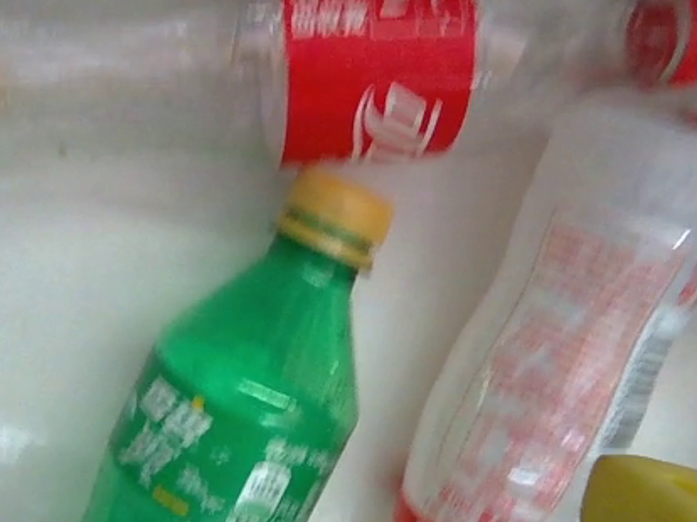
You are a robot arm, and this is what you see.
If this photo were flipped upside down, would the white red-printed bottle near (573, 364) appear below the green bottle near (236, 482)?
Answer: yes
If this photo were mirrored horizontally, which would appear on the right, the white red-printed bottle near (573, 364) or the green bottle near (236, 482)?
Answer: the green bottle
If the items were numbered upward starting from the bottom of the picture, which of the white red-printed bottle near (573, 364) or the green bottle near (236, 482) gets the smaller number?
Answer: the green bottle
Asked to hand over the left-hand one of the two as seen in the picture, which would you give, the green bottle near (236, 482) or the white red-printed bottle near (573, 364)?
Answer: the green bottle
